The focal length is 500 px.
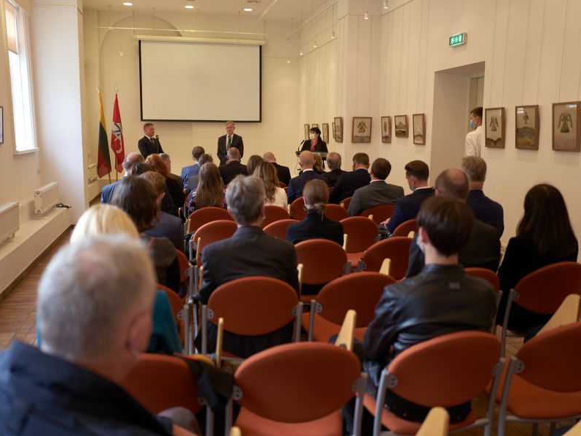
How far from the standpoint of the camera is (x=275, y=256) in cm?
287

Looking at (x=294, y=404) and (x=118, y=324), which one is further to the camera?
(x=294, y=404)

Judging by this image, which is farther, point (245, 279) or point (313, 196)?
point (313, 196)

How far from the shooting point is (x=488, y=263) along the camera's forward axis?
3.39 metres

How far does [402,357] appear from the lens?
188 centimetres

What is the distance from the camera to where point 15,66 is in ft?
25.9

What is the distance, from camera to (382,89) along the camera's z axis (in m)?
10.7

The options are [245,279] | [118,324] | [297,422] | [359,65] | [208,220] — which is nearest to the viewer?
[118,324]

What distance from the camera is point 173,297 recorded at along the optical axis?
2659 mm

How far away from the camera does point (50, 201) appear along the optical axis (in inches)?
318

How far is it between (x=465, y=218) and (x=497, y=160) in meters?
5.54

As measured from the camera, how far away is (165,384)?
167 cm

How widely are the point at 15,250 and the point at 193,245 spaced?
8.14 ft

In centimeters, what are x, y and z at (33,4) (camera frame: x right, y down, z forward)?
(-439, -365, 832)

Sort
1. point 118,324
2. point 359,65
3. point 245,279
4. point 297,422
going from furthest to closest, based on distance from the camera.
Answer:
1. point 359,65
2. point 245,279
3. point 297,422
4. point 118,324

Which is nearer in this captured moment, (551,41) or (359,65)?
(551,41)

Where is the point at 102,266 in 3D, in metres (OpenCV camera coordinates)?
(-0.34, 0.09, 0.90)

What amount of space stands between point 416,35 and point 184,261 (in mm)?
7347

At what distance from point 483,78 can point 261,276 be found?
24.3 ft

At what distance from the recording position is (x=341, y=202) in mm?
6760

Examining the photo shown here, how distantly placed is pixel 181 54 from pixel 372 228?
11.5 m

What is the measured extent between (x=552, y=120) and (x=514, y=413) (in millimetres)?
4777

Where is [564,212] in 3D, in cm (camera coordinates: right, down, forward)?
(177, -3, 327)
